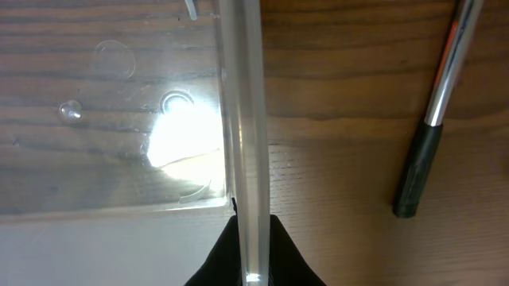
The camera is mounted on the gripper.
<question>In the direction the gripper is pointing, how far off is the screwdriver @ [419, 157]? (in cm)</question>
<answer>7.9</answer>
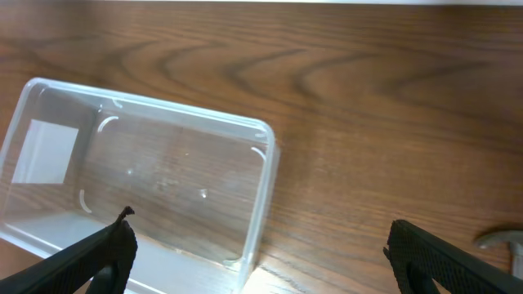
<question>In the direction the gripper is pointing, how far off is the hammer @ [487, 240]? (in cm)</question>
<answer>12.7</answer>
